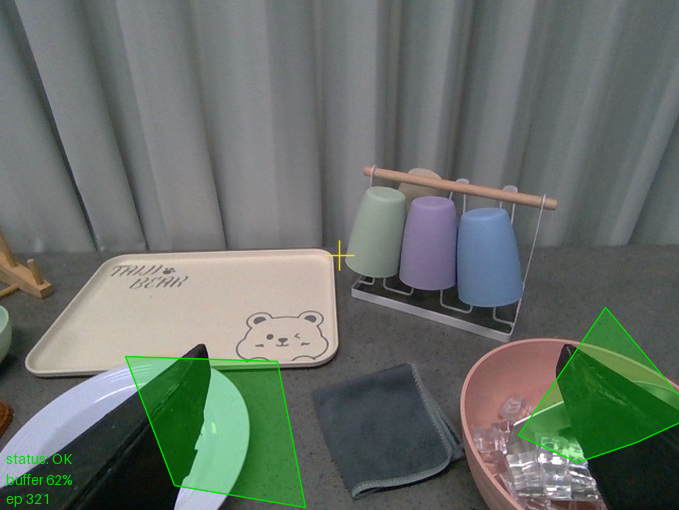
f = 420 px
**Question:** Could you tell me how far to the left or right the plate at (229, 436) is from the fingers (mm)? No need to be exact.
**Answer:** left: 113 mm

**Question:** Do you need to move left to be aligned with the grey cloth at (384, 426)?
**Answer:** no

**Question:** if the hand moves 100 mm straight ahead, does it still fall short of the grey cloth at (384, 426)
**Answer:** yes

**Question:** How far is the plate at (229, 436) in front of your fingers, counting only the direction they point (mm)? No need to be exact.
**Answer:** 182 mm

